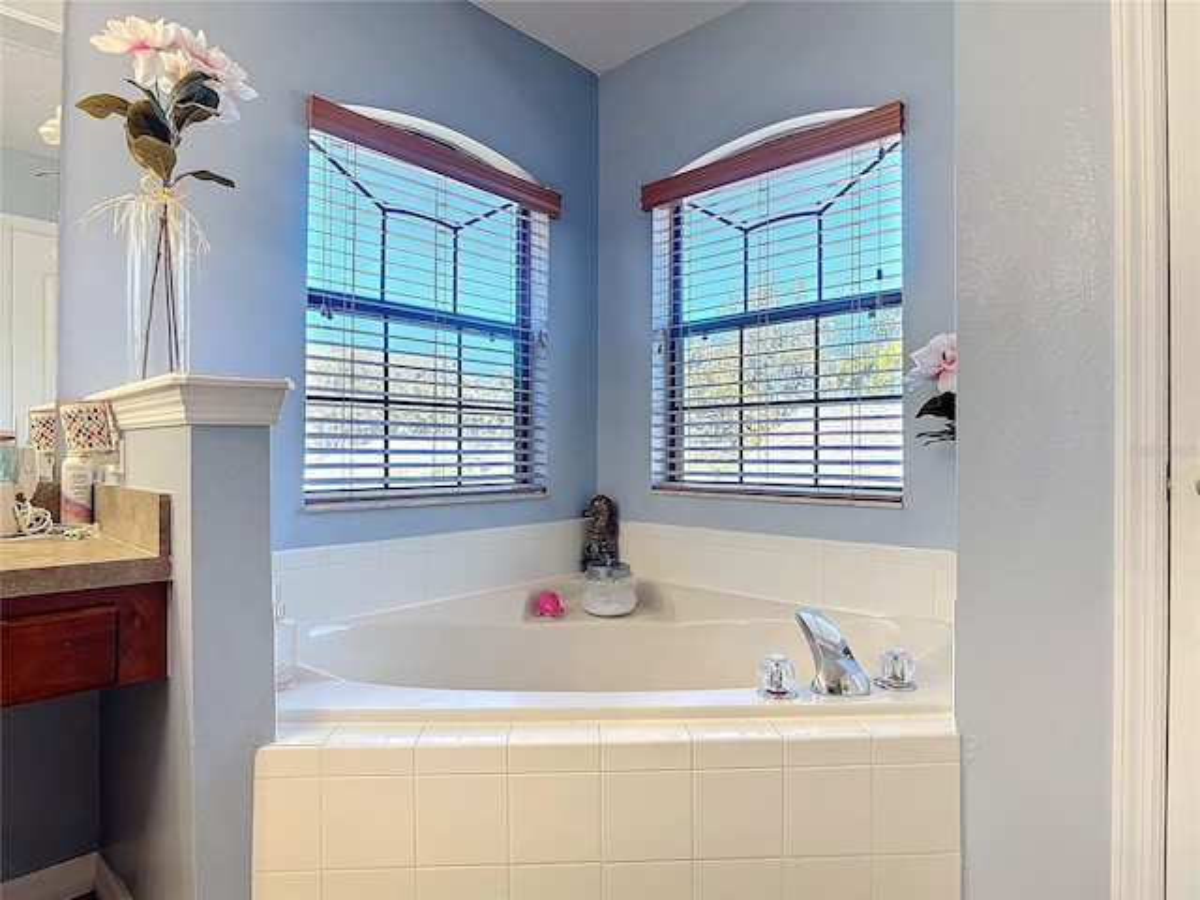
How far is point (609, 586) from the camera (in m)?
2.480
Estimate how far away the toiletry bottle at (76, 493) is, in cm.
155.9
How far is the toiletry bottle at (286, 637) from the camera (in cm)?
156.7
